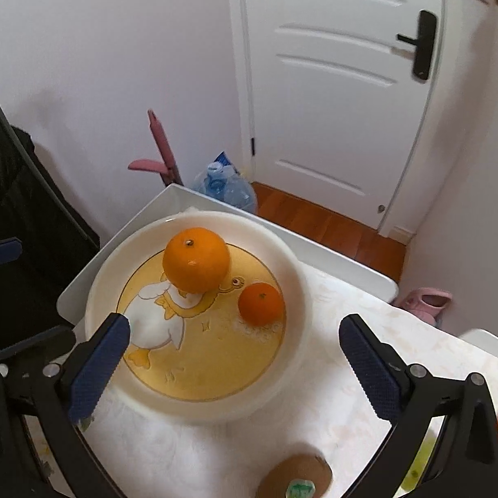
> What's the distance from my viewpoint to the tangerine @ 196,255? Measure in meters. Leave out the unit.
0.20
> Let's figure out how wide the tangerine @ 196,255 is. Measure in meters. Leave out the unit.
0.06
